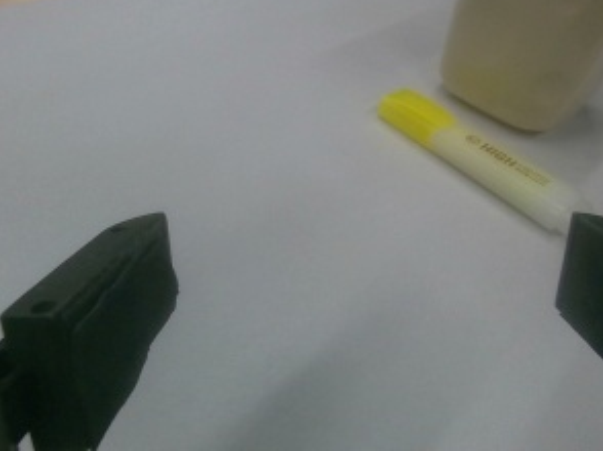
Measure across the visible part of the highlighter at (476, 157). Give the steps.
True span ≈ 2.3 cm
Opposite edges: (466, 175), (489, 139)
Apparent span = √((489 − 466)² + (175 − 139)²) = 43 px
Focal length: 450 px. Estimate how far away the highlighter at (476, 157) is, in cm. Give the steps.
Depth = focal length × true span / apparent span = 450 × 2.3 / 43 = 24.1 cm
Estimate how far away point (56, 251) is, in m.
0.181
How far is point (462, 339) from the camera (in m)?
0.166
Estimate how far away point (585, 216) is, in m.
0.087
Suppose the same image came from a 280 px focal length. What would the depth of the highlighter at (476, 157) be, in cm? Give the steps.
Depth = focal length × true span / apparent span = 280 × 2.3 / 43 = 15.0 cm
